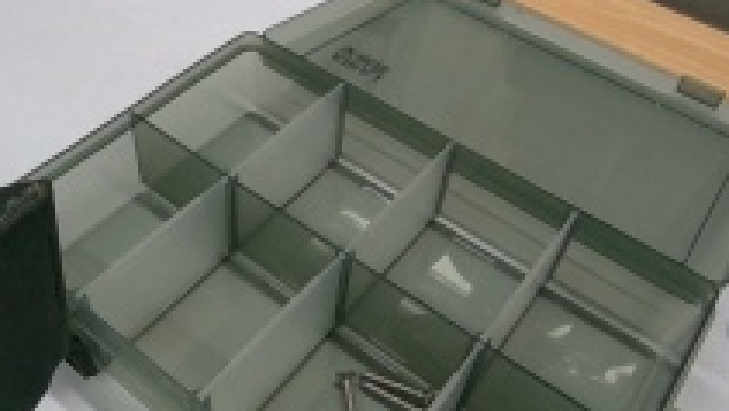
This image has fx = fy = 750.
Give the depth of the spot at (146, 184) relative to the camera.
Approx. 0.285 m.
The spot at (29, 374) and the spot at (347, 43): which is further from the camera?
The spot at (347, 43).
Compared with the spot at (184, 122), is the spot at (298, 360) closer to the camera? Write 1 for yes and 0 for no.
1
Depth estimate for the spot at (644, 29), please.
Approx. 0.427 m.
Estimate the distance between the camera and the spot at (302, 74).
Approx. 0.297 m.
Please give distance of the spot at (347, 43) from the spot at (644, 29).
Approx. 0.192 m.
